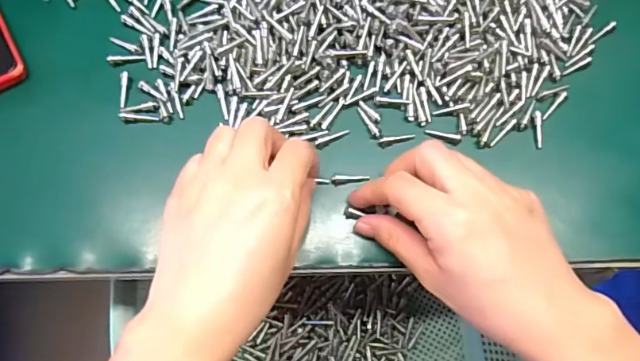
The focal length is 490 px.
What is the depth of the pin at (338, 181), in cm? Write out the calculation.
Opposite edges: (316, 183), (369, 176)
True span ≈ 3.4 cm
Span in pixels = sqrt((369 - 316)^2 + (183 - 176)^2) = 53 px
Distance from the camera = focal length * true span / span in pixels = 490 * 3.4 / 53 = 31.4 cm
